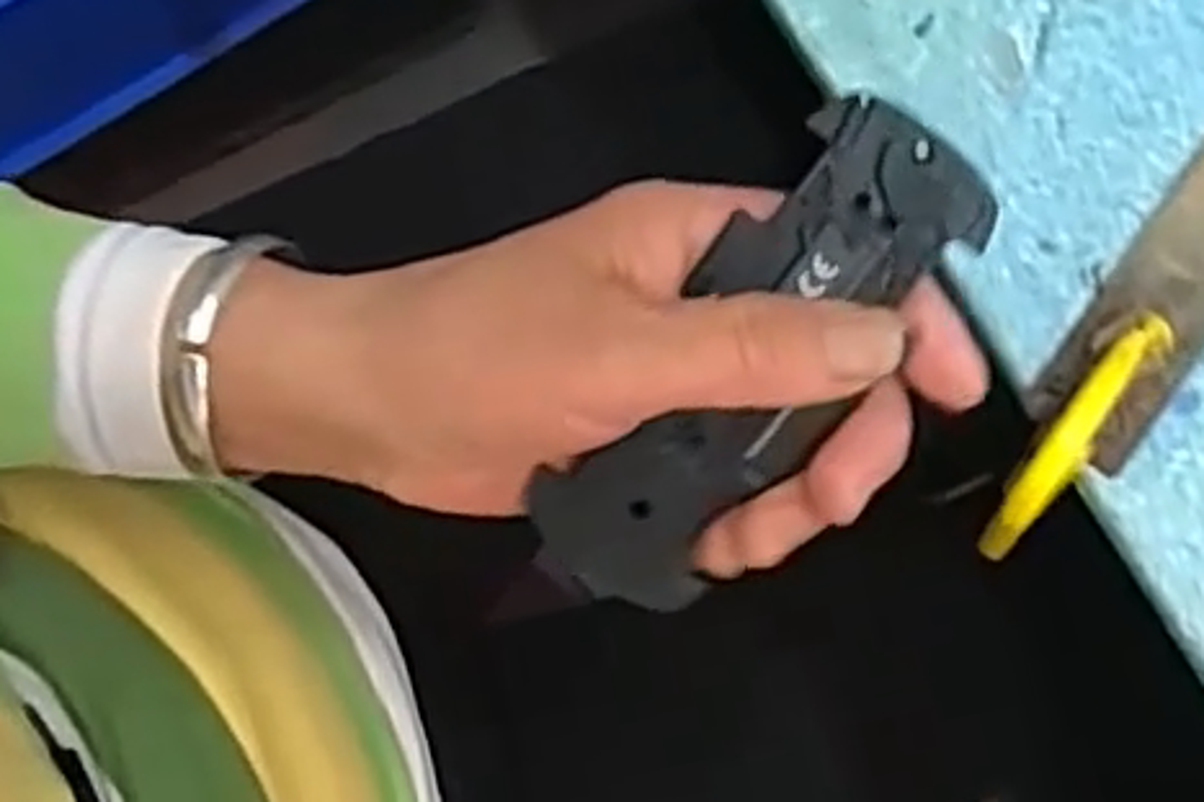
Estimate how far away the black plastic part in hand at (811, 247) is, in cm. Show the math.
Endpoints: (935, 132), (559, 596)
Real span: about 13.2 cm
Apparent span = sqrt((935 - 559)^2 + (596 - 132)^2) = 597 px
Focal length: about 1460 px
Distance = focal length * real span / apparent span = 1460 * 13.2 / 597 = 32.3 cm
